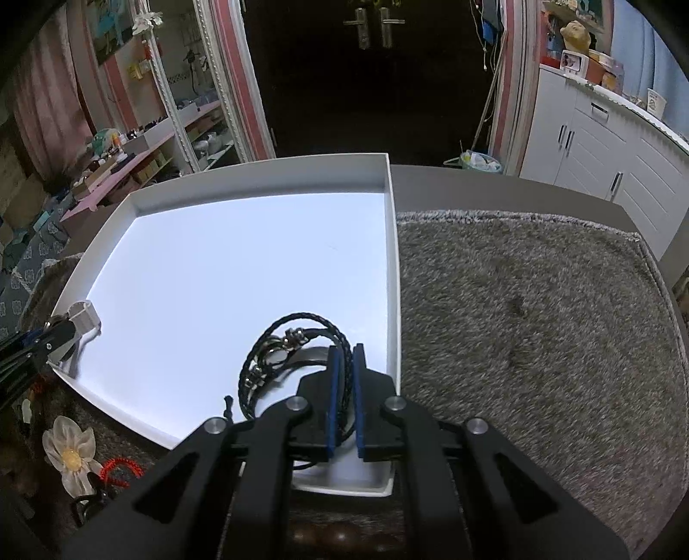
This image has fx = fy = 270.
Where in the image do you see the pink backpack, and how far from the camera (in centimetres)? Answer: Not in view.
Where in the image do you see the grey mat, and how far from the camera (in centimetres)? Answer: (538, 323), 14 centimetres
